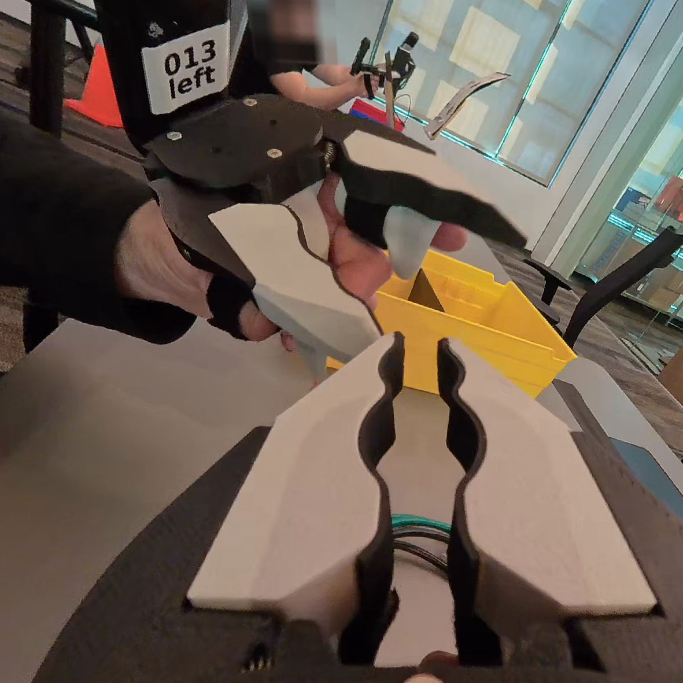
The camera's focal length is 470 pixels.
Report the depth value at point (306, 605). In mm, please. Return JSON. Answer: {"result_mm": 64}
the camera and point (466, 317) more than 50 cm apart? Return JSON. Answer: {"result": true}
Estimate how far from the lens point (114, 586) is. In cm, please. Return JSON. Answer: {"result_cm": 6.8}
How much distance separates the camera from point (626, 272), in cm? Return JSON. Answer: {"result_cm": 150.2}
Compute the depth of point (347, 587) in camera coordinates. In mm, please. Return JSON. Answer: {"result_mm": 68}
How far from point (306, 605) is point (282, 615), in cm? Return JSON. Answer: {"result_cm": 0.4}
